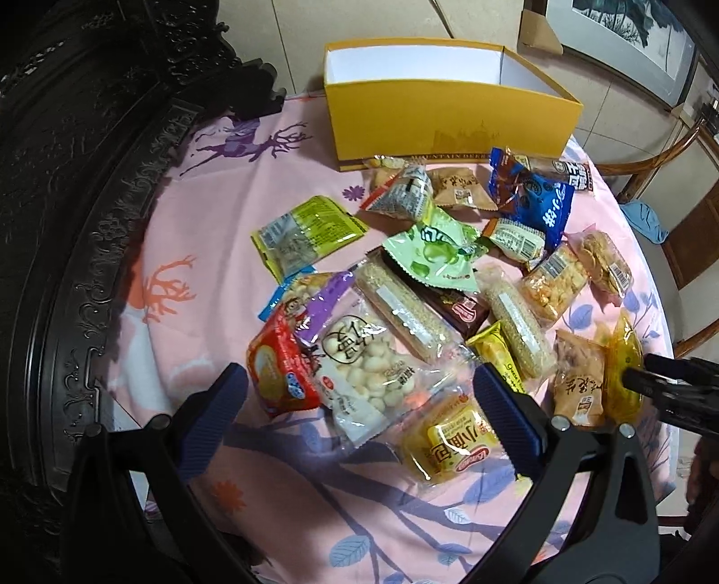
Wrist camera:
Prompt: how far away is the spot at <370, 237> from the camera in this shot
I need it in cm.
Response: That's 28.2 cm.

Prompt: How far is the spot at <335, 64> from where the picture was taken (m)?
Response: The camera is 0.359 m from the spot at <335, 64>.

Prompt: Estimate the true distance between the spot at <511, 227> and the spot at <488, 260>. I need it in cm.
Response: Estimated: 4.3 cm.

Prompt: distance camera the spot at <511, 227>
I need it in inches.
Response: Its depth is about 9.7 in.

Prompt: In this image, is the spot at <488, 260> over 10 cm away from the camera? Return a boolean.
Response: true

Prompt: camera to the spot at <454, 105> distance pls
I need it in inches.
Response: Roughly 9.4 in.

